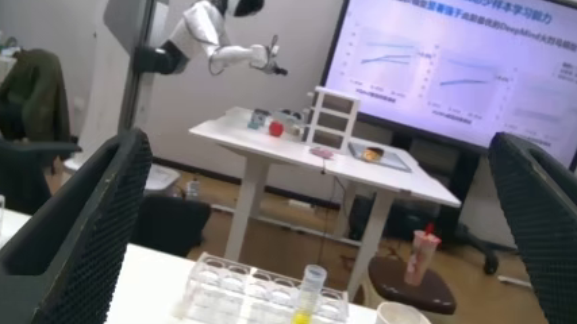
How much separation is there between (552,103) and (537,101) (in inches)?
4.00

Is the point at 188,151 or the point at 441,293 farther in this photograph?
the point at 188,151

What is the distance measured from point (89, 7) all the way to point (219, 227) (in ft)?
6.863

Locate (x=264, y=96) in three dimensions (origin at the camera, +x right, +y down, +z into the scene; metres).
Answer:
(-0.195, -0.526, 3.531)

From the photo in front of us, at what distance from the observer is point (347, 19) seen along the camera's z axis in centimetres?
303.2

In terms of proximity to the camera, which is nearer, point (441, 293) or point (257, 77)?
point (441, 293)

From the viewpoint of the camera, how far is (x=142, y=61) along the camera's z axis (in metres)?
2.223

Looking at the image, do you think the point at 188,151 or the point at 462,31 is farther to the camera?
the point at 188,151

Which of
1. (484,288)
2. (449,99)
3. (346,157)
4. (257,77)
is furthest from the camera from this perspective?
(257,77)

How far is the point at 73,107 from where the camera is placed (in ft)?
11.902

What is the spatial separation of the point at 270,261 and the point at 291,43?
5.729ft

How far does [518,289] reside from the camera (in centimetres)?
294.4

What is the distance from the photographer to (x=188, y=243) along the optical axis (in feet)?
3.838

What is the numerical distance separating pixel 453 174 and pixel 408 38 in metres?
1.062

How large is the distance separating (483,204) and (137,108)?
2.807 m

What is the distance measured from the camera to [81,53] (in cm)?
352.0

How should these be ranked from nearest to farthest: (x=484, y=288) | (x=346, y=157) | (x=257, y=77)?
(x=346, y=157)
(x=484, y=288)
(x=257, y=77)

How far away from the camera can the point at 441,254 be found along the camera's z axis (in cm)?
323.7

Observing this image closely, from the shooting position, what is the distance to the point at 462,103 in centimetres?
309.5

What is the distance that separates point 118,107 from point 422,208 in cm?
229.7

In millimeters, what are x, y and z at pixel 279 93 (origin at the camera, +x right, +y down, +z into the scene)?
(-75, -545, 3518)

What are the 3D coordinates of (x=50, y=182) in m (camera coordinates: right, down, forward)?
(-1.513, 0.133, 2.771)

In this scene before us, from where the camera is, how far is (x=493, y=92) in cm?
306.4
